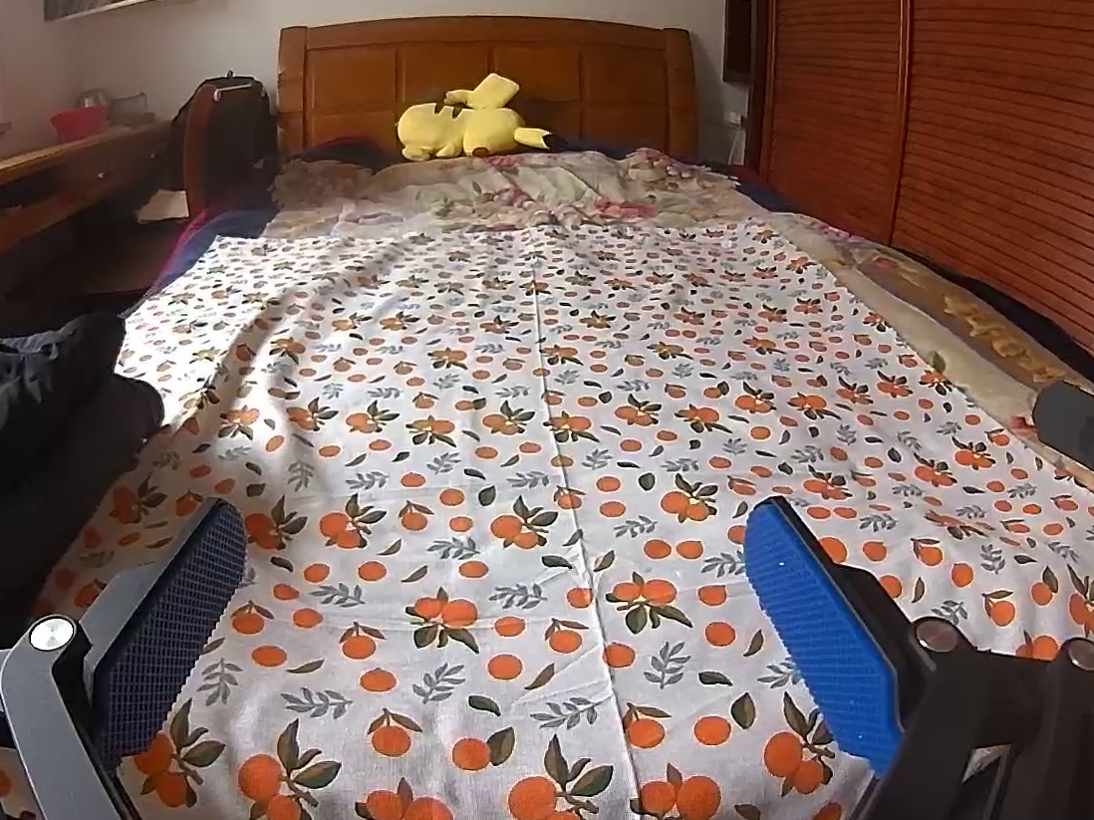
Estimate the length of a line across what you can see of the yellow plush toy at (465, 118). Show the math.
Real size ≈ 37.2 cm
Opposite edges: (398, 129), (514, 111)
Size in the image = √((514 - 398)² + (129 - 111)²) = 117 px
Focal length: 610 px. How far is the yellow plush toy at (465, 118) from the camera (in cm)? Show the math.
Distance from the camera = focal length × real size / size in the image = 610 × 37.2 / 117 = 193.9 cm
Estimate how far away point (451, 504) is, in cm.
48.6
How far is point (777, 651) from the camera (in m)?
0.32
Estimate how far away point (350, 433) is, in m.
0.59
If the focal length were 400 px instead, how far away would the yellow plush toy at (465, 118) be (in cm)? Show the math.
Distance from the camera = focal length × real size / size in the image = 400 × 37.2 / 117 = 127.2 cm
